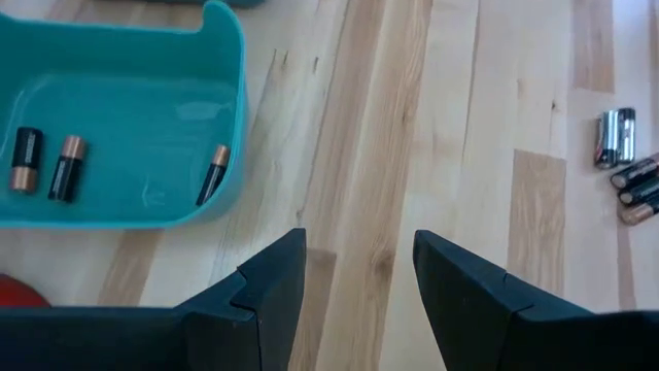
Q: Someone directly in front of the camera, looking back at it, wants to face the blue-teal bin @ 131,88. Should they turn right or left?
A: right
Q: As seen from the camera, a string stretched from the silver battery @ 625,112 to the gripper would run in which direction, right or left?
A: left
